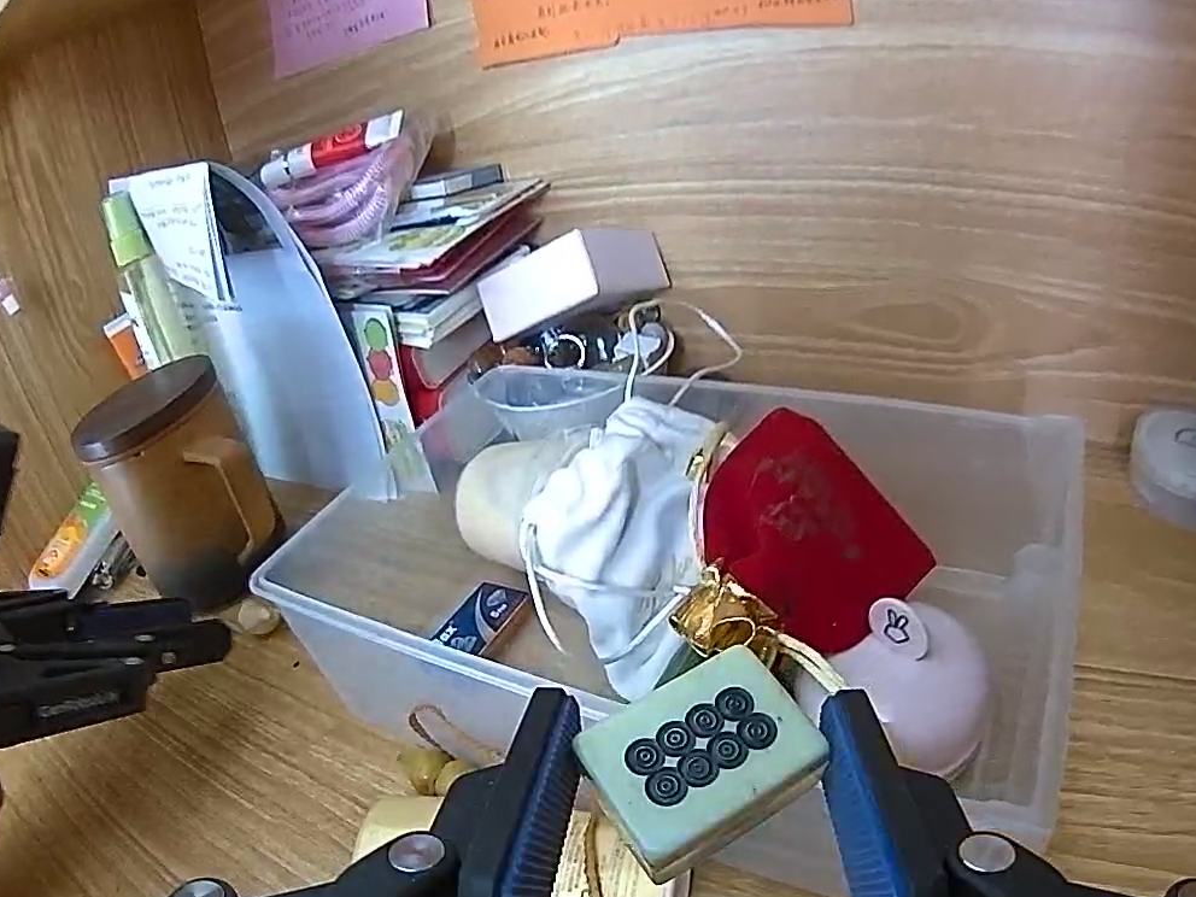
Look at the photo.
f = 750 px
Not the length, the width: how wide is the red pouch?
(A) 1.8 cm
(B) 6.3 cm
(C) 3.4 cm
(D) 11.8 cm
Answer:
(B)
What's the camera's distance to the red pouch?
(A) 21.6 cm
(B) 39.7 cm
(C) 73.2 cm
Answer:
(A)
